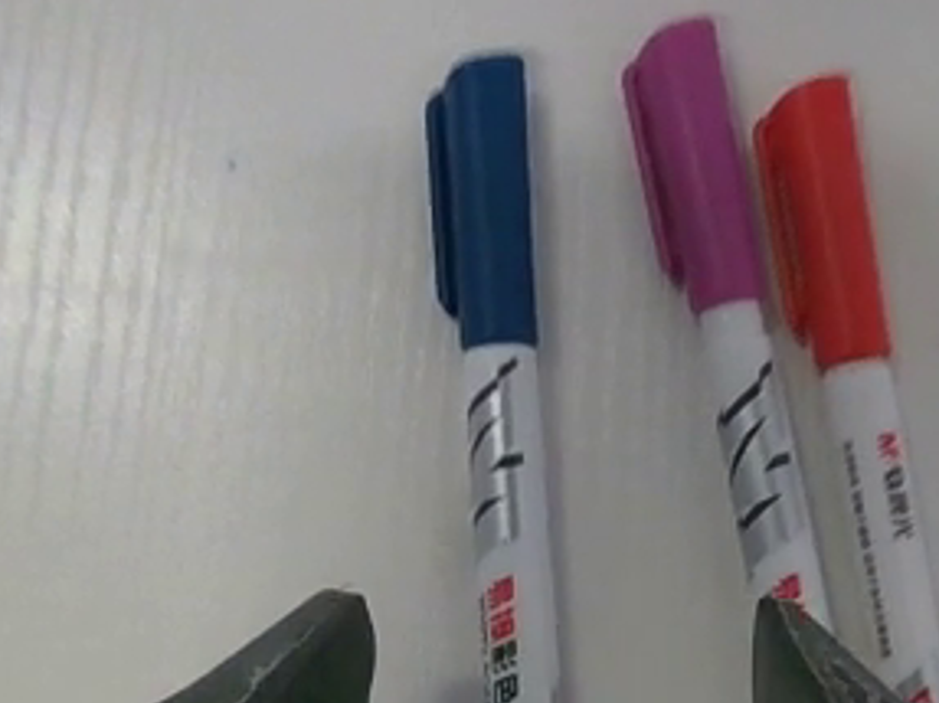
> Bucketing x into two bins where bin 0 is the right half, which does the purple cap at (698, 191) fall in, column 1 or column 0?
column 0
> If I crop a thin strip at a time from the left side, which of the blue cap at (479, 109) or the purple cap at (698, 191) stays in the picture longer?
the purple cap
